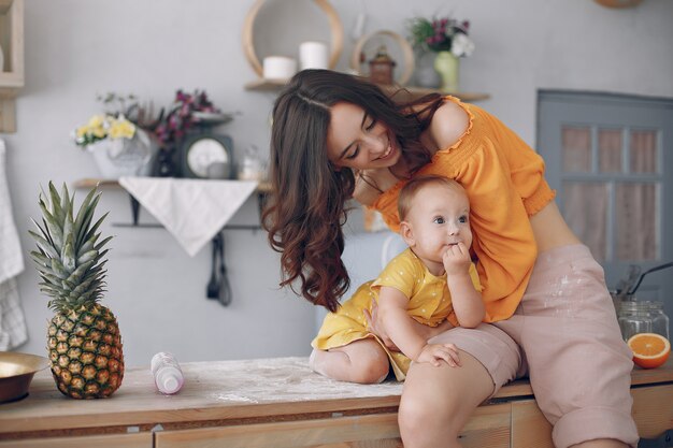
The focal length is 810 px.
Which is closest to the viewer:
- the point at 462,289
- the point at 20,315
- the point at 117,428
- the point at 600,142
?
the point at 117,428

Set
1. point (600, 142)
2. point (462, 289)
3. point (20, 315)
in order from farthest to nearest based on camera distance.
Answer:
point (600, 142)
point (20, 315)
point (462, 289)

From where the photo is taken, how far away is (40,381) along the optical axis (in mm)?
1770

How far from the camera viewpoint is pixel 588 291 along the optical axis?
1.87 m

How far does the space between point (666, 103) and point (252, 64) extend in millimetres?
2509

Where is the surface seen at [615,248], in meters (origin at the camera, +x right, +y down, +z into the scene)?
(1.56, 0.14, 4.54)

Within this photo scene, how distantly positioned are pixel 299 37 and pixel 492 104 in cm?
107

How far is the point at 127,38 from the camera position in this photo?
138 inches

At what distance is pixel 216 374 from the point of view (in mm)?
1889

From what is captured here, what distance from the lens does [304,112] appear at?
1785 millimetres

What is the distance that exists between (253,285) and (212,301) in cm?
20

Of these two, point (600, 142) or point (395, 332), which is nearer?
point (395, 332)

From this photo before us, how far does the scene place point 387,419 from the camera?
1672 mm

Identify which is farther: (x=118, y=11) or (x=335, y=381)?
(x=118, y=11)

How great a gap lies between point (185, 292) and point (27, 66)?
1156 mm

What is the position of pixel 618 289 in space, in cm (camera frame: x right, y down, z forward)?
(84, 19, 242)

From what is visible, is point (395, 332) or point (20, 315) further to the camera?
point (20, 315)

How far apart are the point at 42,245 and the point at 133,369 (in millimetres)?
472

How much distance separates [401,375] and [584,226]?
2887 millimetres

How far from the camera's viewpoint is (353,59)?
376 centimetres

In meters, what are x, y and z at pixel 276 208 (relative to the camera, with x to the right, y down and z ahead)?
(-0.14, -0.04, 1.91)

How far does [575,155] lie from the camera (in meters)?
4.44

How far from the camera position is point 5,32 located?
3.26 m
